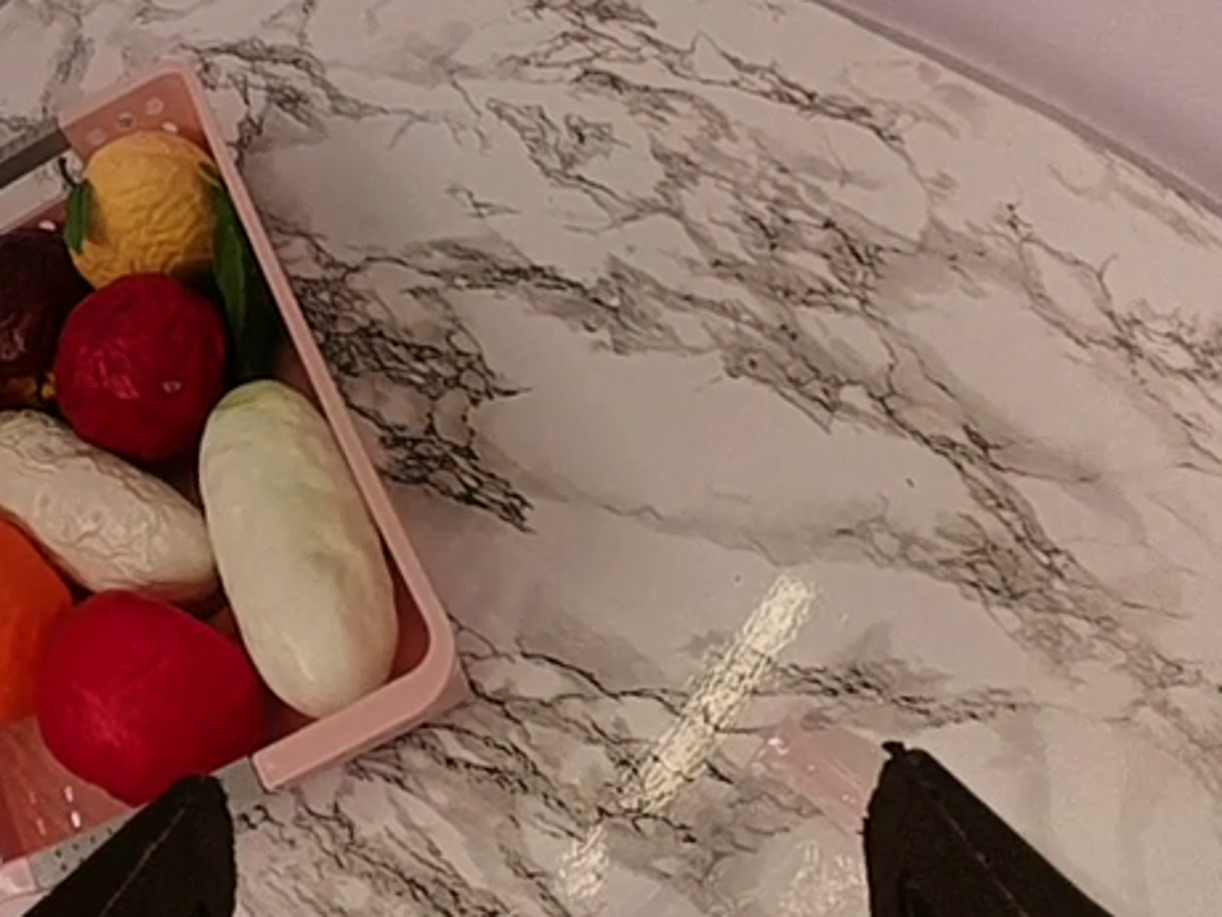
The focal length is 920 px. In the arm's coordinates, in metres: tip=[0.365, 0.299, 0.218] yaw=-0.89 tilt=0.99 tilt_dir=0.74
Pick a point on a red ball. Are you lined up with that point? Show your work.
Red ball: pixel (139, 373)
Spot straight below the gripper: (605, 841)
Gap right in the image ≈ -0.155 m
Gap up in the image ≈ 0.150 m
Image right, in the arm's axes = (cos(yaw), sin(yaw)) = (cos(-0.89), sin(-0.89)) = (0.629, -0.777)
Image up, in the arm's axes = (-sin(yaw), cos(yaw)) = (0.777, 0.629)
Move = gap right × image right + gap up × image up = -0.155 × (0.629, -0.777) + 0.150 × (0.777, 0.629) = (0.019, 0.215) m
New position = tip + move = (0.365, 0.299) + (0.019, 0.215) = (0.384, 0.514) m
Distance to move = √(0.019² + 0.215²) = 0.216 m
Lined up (within 0.02 m)? 0.216 ≥ 0.02, so no
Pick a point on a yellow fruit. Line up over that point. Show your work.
Yellow fruit: pixel (150, 195)
Spot straight below the gripper: (605, 841)
Gap right in the image ≈ -0.164 m
Gap up in the image ≈ 0.225 m
Image right, in the arm's axes = (cos(yaw), sin(yaw)) = (cos(-0.89), sin(-0.89)) = (0.629, -0.777)
Image up, in the arm's axes = (-sin(yaw), cos(yaw)) = (0.777, 0.629)
Move = gap right × image right + gap up × image up = -0.164 × (0.629, -0.777) + 0.225 × (0.777, 0.629) = (0.072, 0.269) m
New position = tip + move = (0.365, 0.299) + (0.072, 0.269) = (0.437, 0.568) m
Distance to move = √(0.072² + 0.269²) = 0.278 m
Lined up before the move (within 0.02 m)? 0.278 ≥ 0.02, so no
